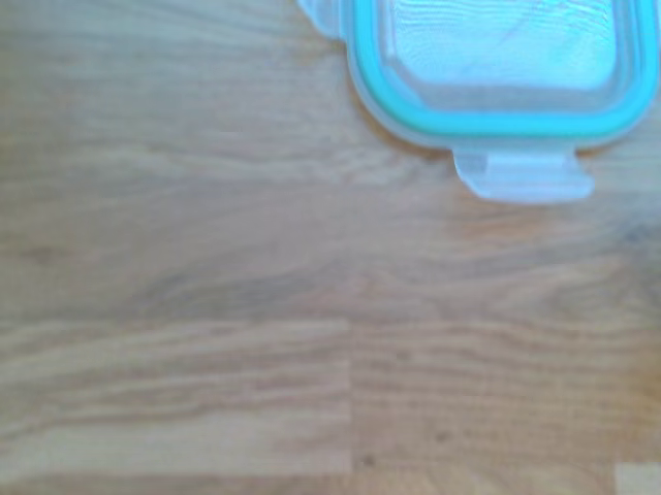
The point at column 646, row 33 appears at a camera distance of twenty-six centimetres.
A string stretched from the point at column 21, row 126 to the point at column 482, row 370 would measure nineteen centimetres.
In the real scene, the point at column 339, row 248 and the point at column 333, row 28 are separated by nine centimetres, point to point.
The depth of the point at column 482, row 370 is twenty-three centimetres.
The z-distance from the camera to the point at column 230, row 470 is twenty-two centimetres.
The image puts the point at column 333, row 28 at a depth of twenty-five centimetres.
